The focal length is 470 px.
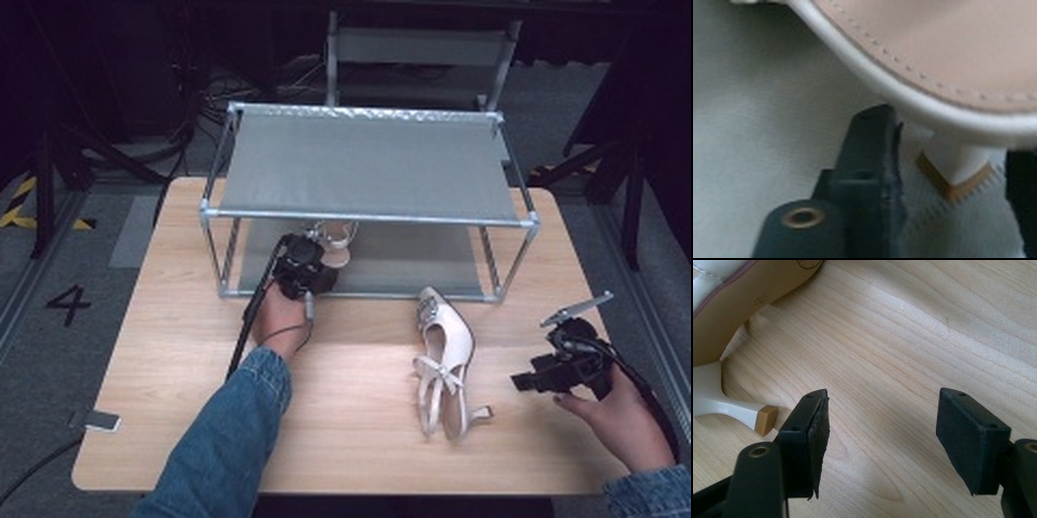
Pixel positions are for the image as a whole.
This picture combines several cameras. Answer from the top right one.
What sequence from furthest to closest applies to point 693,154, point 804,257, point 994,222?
point 693,154
point 994,222
point 804,257

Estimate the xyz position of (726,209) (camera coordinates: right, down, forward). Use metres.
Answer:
(-0.037, 0.022, 0.130)

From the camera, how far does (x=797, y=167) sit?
0.442 feet

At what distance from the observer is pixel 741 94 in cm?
14.5

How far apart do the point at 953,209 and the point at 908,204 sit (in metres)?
0.012

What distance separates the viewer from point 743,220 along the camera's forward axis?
0.128 metres

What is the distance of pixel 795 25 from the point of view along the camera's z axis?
0.515ft

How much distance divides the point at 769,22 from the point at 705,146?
4.6 centimetres

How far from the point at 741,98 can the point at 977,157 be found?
7.4 cm

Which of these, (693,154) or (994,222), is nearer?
(994,222)

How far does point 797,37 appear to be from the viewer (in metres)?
0.155

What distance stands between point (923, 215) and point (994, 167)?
0.024m

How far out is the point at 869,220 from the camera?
0.254 feet

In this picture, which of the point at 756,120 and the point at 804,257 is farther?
the point at 756,120

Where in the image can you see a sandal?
(951, 16)

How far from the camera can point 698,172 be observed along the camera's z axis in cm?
13.5

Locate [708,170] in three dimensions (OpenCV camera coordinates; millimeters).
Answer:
(-42, 12, 135)

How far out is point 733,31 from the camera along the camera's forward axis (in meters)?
0.155
